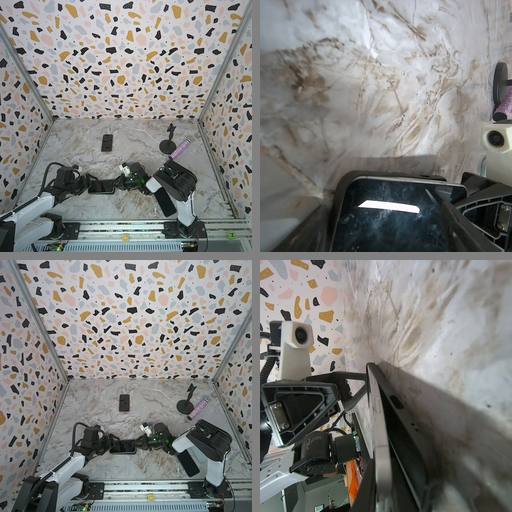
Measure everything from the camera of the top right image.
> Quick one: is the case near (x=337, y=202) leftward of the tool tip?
yes
